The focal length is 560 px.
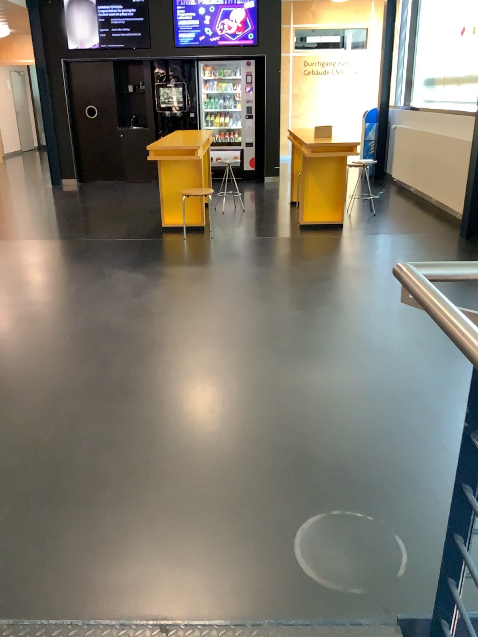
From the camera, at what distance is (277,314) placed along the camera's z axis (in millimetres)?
3672

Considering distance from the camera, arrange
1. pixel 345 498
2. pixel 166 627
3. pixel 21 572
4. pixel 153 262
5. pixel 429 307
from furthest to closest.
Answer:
pixel 153 262 > pixel 345 498 > pixel 21 572 > pixel 166 627 > pixel 429 307

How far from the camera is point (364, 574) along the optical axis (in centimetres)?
167

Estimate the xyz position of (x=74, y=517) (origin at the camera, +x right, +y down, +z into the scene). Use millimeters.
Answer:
(-559, 676, 1908)

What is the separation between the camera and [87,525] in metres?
1.87

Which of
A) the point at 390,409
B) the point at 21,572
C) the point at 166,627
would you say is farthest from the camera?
the point at 390,409

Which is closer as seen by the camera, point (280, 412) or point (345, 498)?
point (345, 498)

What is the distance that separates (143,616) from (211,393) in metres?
1.26

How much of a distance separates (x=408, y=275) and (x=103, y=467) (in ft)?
4.90

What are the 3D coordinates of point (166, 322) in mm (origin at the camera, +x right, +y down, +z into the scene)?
(-459, 27, 3566)

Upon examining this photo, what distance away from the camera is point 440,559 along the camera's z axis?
1404 mm

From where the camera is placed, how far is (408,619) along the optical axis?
155 centimetres

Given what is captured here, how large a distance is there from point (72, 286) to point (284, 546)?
119 inches

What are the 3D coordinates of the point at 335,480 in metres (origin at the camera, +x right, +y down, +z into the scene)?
(0.35, 0.60, 2.08)

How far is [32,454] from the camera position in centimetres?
226

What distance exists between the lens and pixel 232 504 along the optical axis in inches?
77.4

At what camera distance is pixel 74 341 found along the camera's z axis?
331 centimetres

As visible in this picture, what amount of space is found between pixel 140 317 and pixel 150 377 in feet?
2.86

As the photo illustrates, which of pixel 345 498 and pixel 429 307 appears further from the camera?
pixel 345 498

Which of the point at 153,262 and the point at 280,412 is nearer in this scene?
the point at 280,412

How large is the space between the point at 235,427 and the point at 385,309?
68.1 inches

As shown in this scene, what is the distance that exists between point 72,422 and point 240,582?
1.15 metres

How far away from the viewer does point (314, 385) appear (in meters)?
2.77
